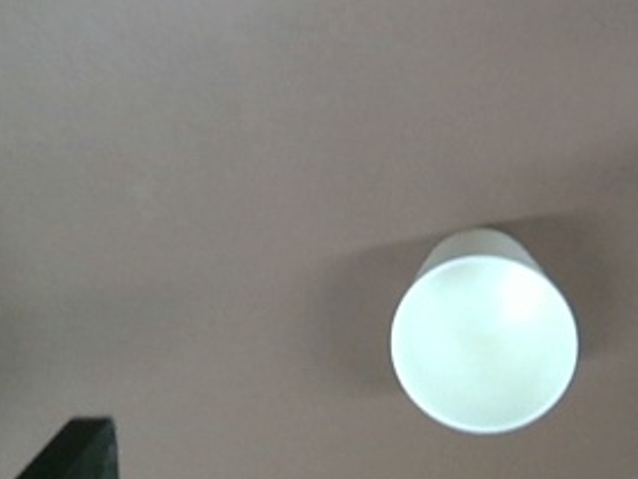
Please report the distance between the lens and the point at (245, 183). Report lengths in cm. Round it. 45 cm
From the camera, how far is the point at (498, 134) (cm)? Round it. 43 cm
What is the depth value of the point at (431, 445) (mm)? 479 mm
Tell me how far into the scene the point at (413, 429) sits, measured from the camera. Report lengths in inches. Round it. 19 in
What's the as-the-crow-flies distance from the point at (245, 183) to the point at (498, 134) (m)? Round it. 0.13 m
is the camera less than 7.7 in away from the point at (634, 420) No
